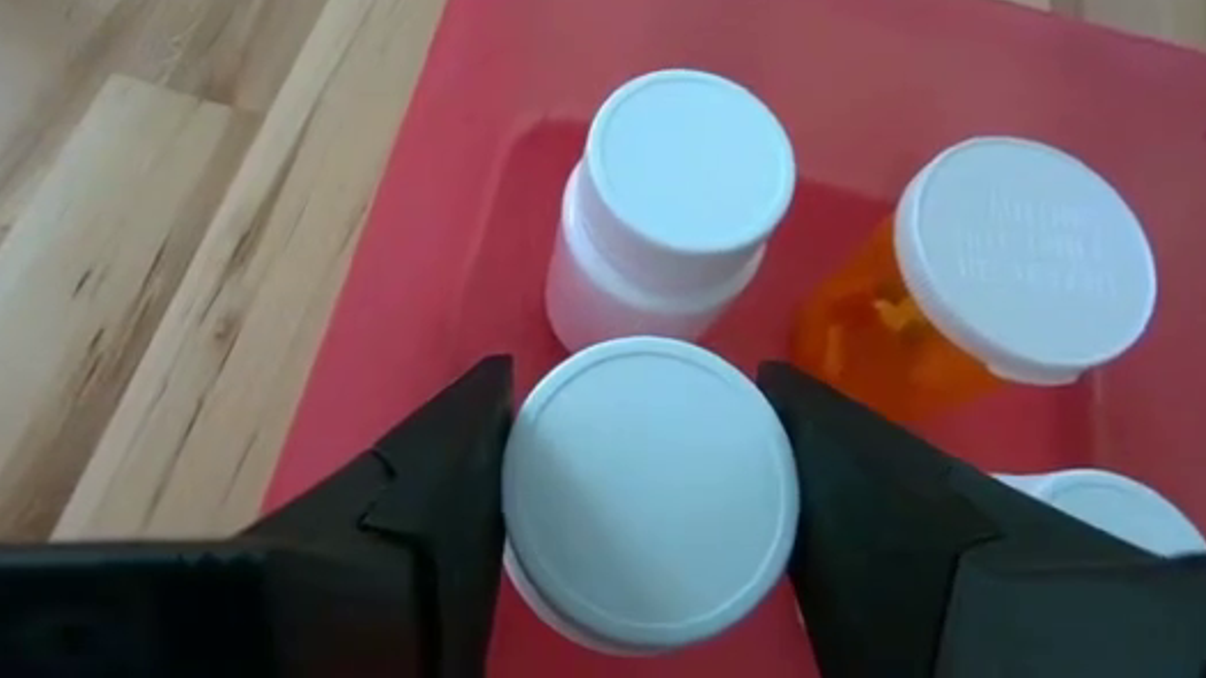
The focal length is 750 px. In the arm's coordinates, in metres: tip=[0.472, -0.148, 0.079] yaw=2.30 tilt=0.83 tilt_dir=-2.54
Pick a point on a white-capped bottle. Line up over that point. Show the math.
White-capped bottle: pixel (648, 490)
Spot straight below the gripper: (648, 401)
Error right in the picture ≈ -0.005 m
Error up in the picture ≈ -0.016 m
Picture right, in the arm's axes = (cos(yaw), sin(yaw)) = (cos(2.30), sin(2.30)) = (-0.666, 0.746)
Picture up, in the arm's axes = (-sin(yaw), cos(yaw)) = (-0.746, -0.666)
Move = error right × picture right + error up × picture up = -0.005 × (-0.666, 0.746) + (-0.016) × (-0.746, -0.666) = (0.015, 0.007) m
Target = tip + move = (0.472, -0.148) + (0.015, 0.007) = (0.487, -0.141) m
Distance to move = √(0.015² + 0.007²) = 0.017 m
Lined up already (within 0.02 m)? 0.017 < 0.02, so yes
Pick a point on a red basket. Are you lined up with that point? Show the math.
Red basket: pixel (1195, 150)
Spot straight below the gripper: (648, 401)
Error right in the picture ≈ 0.136 m
Error up in the picture ≈ 0.069 m
Picture right, in the arm's axes = (cos(yaw), sin(yaw)) = (cos(2.30), sin(2.30)) = (-0.666, 0.746)
Picture up, in the arm's axes = (-sin(yaw), cos(yaw)) = (-0.746, -0.666)
Move = error right × picture right + error up × picture up = 0.136 × (-0.666, 0.746) + 0.069 × (-0.746, -0.666) = (-0.142, 0.056) m
Target = tip + move = (0.472, -0.148) + (-0.142, 0.056) = (0.330, -0.092) m
Distance to move = √((-0.142)² + 0.056²) = 0.153 m
Lined up (within 0.02 m)? 0.153 ≥ 0.02, so no
